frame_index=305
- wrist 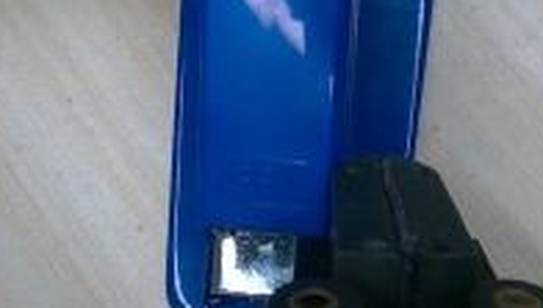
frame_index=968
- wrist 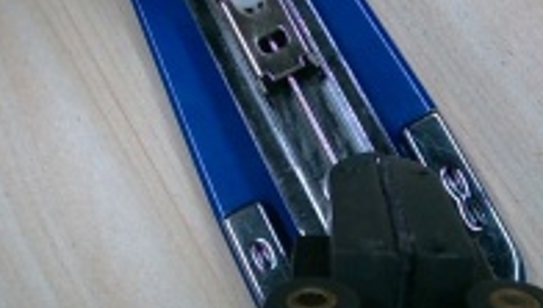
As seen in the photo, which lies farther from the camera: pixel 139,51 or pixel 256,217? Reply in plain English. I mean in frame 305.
Pixel 139,51.
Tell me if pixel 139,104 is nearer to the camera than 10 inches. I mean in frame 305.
Yes
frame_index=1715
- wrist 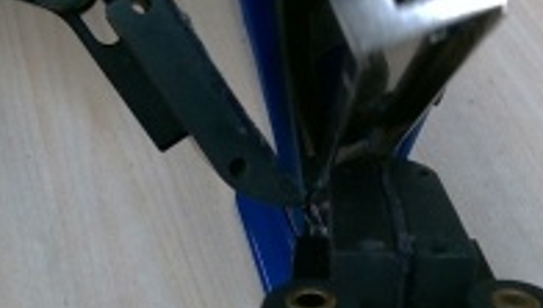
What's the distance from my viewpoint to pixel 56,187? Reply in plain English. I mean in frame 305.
Pixel 56,187 sits about 5.7 inches away.
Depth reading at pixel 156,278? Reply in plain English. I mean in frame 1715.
That's 6.8 inches.
